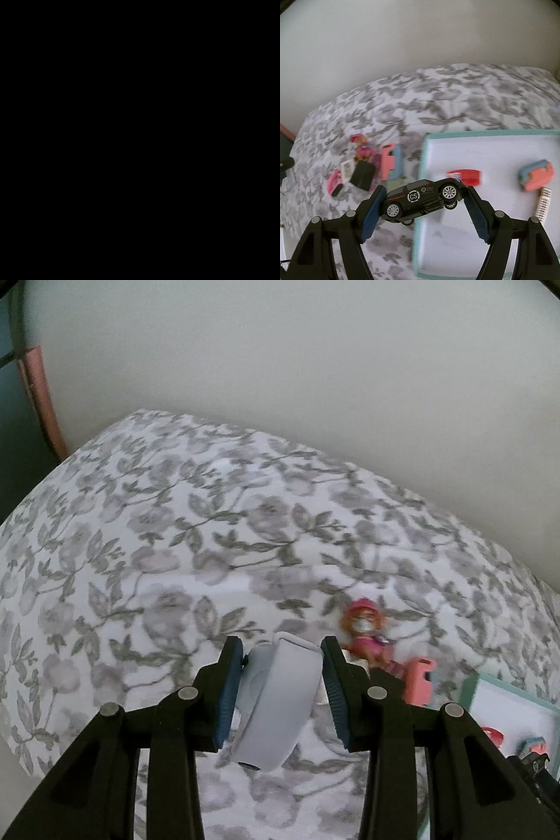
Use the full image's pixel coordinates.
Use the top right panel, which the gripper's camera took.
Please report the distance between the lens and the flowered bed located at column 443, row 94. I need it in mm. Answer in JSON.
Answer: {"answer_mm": 303}
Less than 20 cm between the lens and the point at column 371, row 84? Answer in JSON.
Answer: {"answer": false}
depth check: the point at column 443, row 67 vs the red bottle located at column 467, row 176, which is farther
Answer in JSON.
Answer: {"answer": "point at column 443, row 67"}
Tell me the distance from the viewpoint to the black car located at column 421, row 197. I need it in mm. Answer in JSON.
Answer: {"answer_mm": 88}
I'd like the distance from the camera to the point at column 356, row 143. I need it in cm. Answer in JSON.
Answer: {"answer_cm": 27.2}
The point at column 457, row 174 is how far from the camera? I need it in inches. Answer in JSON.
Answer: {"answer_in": 7.2}
